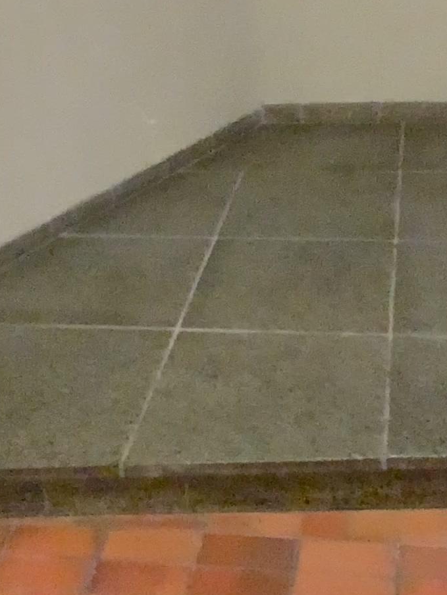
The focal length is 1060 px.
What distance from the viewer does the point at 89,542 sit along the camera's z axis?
7.24 ft

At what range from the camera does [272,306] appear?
278 centimetres

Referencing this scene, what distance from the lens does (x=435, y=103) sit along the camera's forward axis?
4102 millimetres

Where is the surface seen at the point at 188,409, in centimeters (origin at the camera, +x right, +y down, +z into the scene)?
(-8, 25, 236)

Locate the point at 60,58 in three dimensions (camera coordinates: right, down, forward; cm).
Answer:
(-48, -70, 315)

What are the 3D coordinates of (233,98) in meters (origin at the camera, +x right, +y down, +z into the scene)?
(0.04, -0.75, 4.04)

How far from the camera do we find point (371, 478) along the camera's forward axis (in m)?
2.20

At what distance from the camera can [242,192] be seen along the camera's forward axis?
353 cm

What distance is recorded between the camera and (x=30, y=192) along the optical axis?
3168mm

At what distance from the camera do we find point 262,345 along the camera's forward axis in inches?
102

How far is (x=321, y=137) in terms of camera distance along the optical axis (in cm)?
394

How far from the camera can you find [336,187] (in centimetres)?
351
